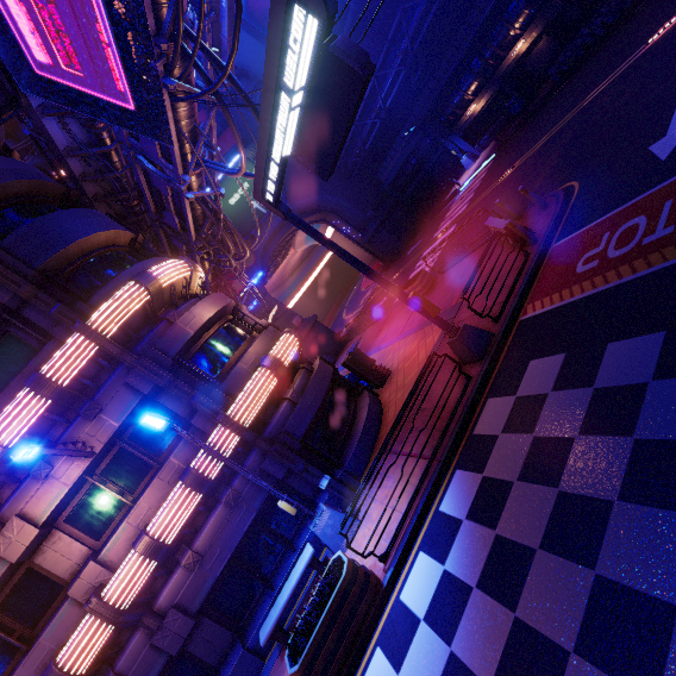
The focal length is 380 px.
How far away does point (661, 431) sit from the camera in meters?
4.99

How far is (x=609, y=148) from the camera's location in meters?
11.4

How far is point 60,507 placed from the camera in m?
10.2

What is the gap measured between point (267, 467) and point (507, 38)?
2960 centimetres

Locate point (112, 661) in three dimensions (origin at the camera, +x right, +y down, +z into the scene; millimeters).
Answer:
(-5811, 8325, 9698)

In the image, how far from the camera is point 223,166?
13032 mm

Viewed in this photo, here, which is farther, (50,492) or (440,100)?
(440,100)

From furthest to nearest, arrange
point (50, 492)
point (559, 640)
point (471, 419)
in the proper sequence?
point (50, 492), point (471, 419), point (559, 640)

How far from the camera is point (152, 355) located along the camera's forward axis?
37.0 feet

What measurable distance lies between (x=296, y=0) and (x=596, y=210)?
342 inches

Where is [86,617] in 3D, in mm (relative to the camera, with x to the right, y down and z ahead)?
(-6113, 6778, 9124)

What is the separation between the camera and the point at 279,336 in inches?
569

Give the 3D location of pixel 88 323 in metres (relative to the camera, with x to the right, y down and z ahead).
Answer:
(-6.98, -0.41, 10.49)

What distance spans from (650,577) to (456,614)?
3.01 metres

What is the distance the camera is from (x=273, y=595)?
35.8 feet

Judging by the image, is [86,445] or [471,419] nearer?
[471,419]

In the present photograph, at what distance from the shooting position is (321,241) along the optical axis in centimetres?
983

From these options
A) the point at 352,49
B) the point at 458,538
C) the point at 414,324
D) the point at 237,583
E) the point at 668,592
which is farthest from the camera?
the point at 414,324

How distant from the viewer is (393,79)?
2894cm

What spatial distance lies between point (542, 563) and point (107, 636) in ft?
33.2

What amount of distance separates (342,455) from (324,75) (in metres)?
10.6

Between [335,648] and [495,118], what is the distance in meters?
34.1

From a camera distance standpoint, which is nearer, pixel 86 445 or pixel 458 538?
pixel 458 538
